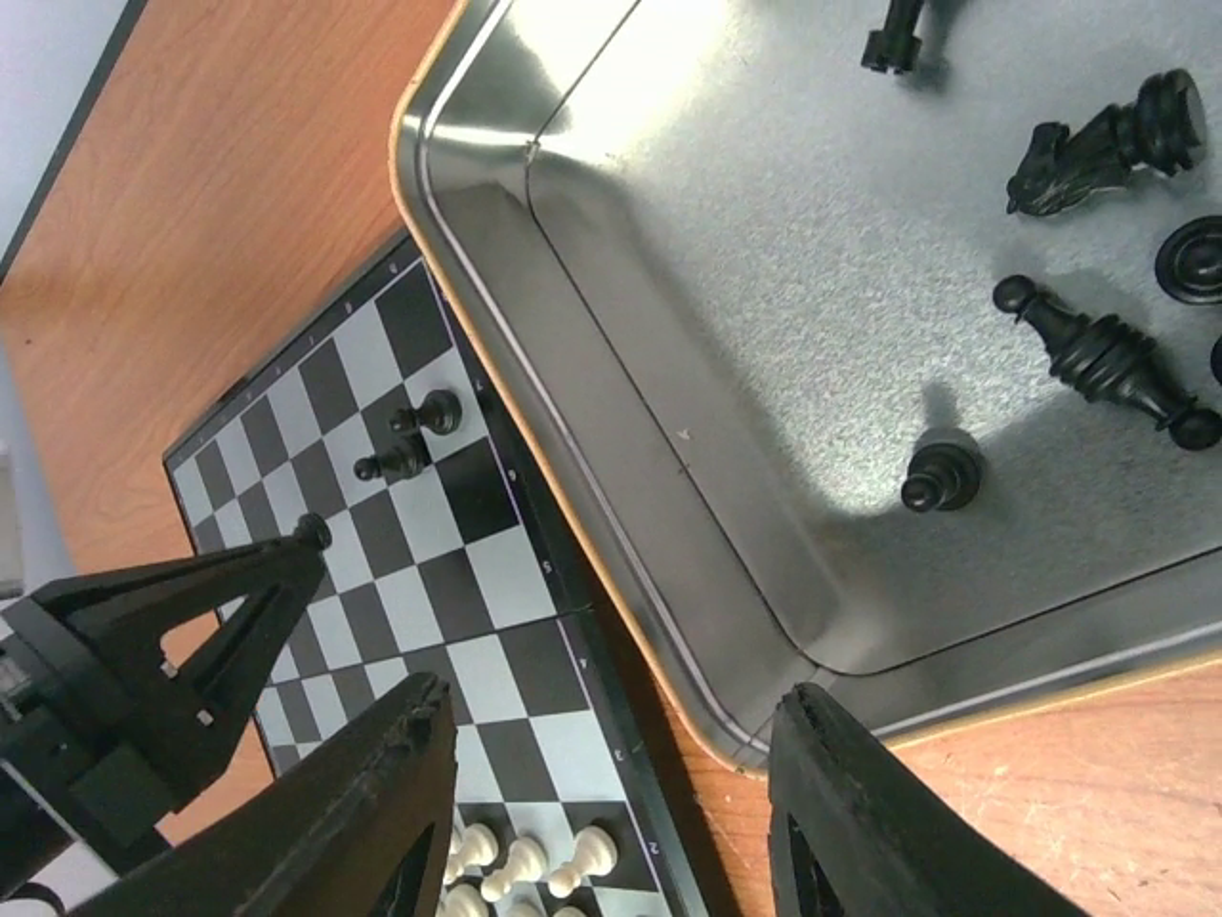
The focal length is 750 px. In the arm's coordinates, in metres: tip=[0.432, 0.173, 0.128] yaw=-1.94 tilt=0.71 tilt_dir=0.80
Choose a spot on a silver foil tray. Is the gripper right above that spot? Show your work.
Silver foil tray: pixel (718, 243)
Spot straight below the gripper: (911, 504)
Gap right in the picture ≈ -0.055 m
Gap up in the picture ≈ 0.064 m
Picture right, in the arm's axes = (cos(yaw), sin(yaw)) = (cos(-1.94), sin(-1.94)) = (-0.361, -0.933)
Picture up, in the arm's axes = (-sin(yaw), cos(yaw)) = (0.933, -0.361)
Move = gap right × picture right + gap up × picture up = -0.055 × (-0.361, -0.933) + 0.064 × (0.933, -0.361) = (0.080, 0.028) m
New position = tip + move = (0.432, 0.173) + (0.080, 0.028) = (0.512, 0.201) m
Distance to move = √(0.080² + 0.028²) = 0.085 m
Lined up (within 0.02 m)? 0.085 ≥ 0.02, so no
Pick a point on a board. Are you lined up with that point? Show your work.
Board: pixel (455, 574)
Spot straight below the gripper: (911, 504)
Gap right in the picture ≈ -0.153 m
Gap up in the picture ≈ -0.050 m
Picture right, in the arm's axes = (cos(yaw), sin(yaw)) = (cos(-1.94), sin(-1.94)) = (-0.361, -0.933)
Picture up, in the arm's axes = (-sin(yaw), cos(yaw)) = (0.933, -0.361)
Move = gap right × picture right + gap up × picture up = -0.153 × (-0.361, -0.933) + (-0.050) × (0.933, -0.361) = (0.009, 0.161) m
New position = tip + move = (0.432, 0.173) + (0.009, 0.161) = (0.441, 0.334) m
Distance to move = √(0.009² + 0.161²) = 0.161 m
Lined up (within 0.02 m)? 0.161 ≥ 0.02, so no
